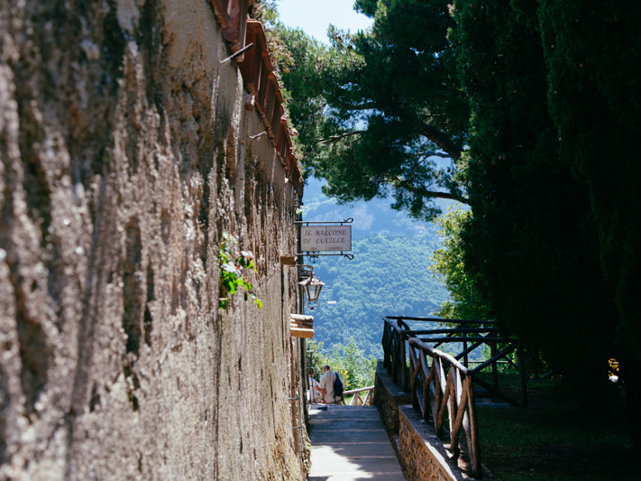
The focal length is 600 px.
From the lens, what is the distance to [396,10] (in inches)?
486

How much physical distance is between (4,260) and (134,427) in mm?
607

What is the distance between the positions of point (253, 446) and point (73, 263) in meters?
2.13

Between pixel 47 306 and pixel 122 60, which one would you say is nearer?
pixel 47 306

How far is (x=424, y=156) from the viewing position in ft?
49.7

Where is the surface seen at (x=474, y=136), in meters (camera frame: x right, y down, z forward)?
(1.73, -1.16, 6.71)

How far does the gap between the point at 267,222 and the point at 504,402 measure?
23.2 ft

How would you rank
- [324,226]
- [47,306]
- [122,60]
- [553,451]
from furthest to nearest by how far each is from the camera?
1. [324,226]
2. [553,451]
3. [122,60]
4. [47,306]

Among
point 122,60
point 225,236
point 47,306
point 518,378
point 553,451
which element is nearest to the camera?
point 47,306

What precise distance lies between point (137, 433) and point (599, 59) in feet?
13.8

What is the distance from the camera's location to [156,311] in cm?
155

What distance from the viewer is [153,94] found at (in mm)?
1578

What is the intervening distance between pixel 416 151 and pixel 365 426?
7.53 meters

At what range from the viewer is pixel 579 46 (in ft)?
14.8

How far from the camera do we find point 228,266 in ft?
7.62

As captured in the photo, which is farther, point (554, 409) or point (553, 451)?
point (554, 409)

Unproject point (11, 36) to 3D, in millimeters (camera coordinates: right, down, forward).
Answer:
(-484, -319, 943)

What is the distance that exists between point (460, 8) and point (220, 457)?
644 cm

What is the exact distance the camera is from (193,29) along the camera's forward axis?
193 centimetres

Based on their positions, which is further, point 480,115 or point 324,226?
point 324,226

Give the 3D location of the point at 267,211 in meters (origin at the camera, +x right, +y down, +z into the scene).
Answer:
(-0.37, -0.20, 4.19)

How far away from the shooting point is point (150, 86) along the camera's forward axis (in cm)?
155

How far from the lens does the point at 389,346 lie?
10662 millimetres
